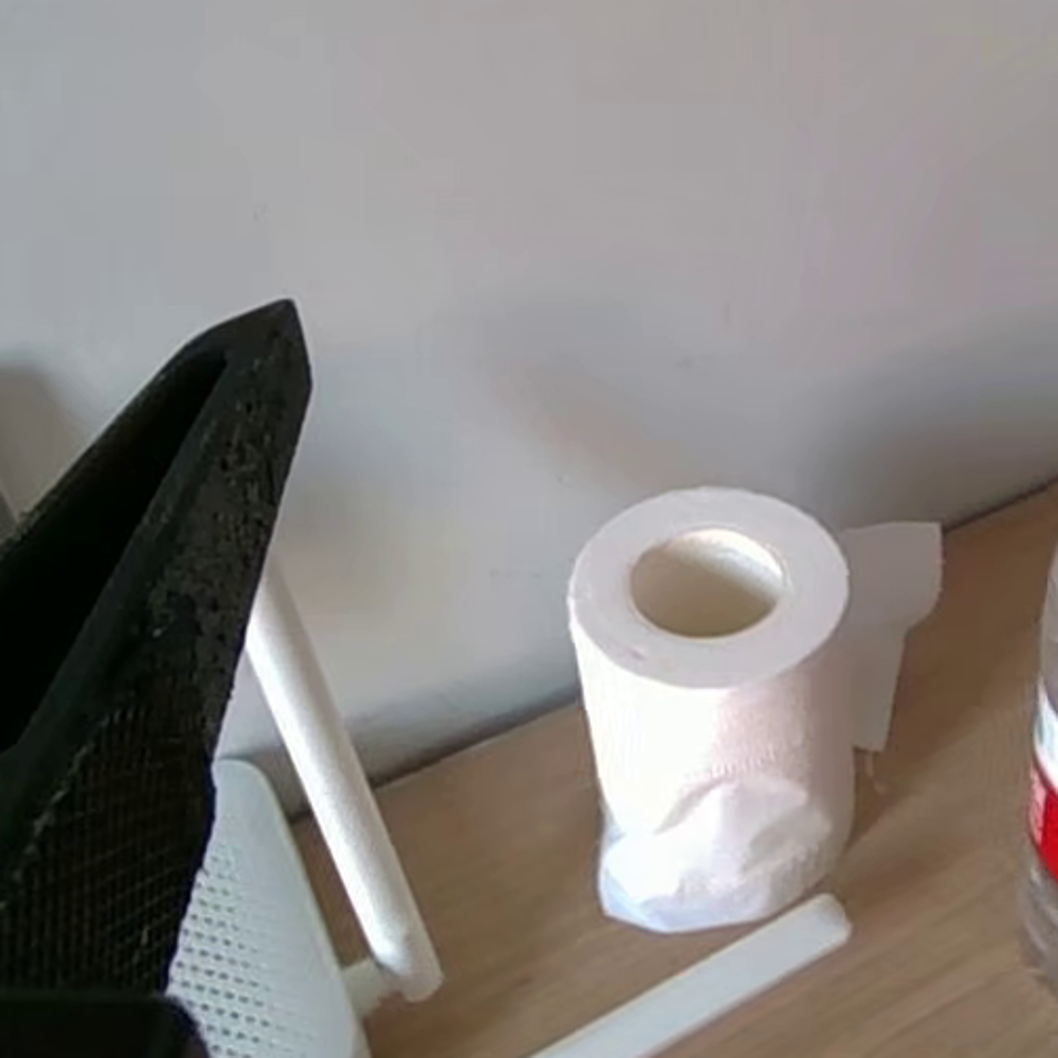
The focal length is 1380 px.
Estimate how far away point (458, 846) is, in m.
0.43
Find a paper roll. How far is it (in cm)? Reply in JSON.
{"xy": [723, 635], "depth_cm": 35.7}
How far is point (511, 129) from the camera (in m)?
0.37
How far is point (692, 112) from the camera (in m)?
0.40
